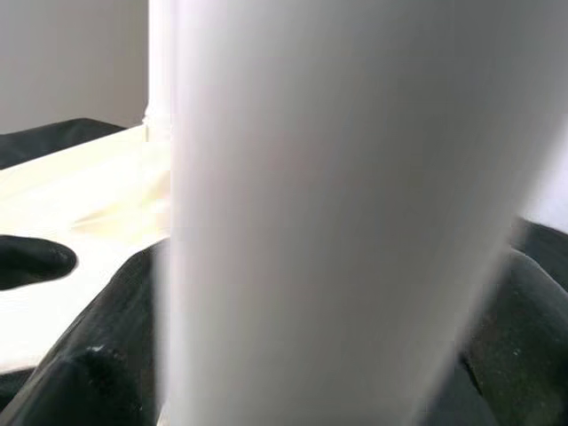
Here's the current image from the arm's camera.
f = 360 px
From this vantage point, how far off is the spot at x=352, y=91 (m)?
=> The depth is 0.046 m.
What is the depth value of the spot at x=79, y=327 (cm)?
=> Close to 6.0 cm.
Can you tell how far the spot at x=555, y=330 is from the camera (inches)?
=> About 2.3 in from the camera.
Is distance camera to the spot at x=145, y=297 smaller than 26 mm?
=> No.
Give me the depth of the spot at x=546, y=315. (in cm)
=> Roughly 6.0 cm from the viewpoint.
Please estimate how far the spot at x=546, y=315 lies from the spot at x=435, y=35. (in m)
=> Around 0.050 m, point to point.
